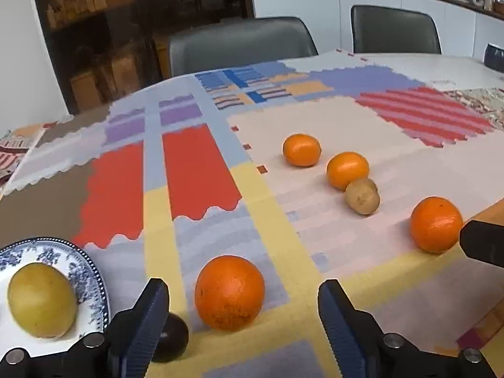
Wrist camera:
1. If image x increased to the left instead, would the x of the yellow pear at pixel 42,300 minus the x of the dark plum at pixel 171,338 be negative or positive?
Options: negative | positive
positive
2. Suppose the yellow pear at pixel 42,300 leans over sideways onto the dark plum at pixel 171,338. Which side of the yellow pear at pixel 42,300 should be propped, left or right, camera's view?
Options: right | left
right
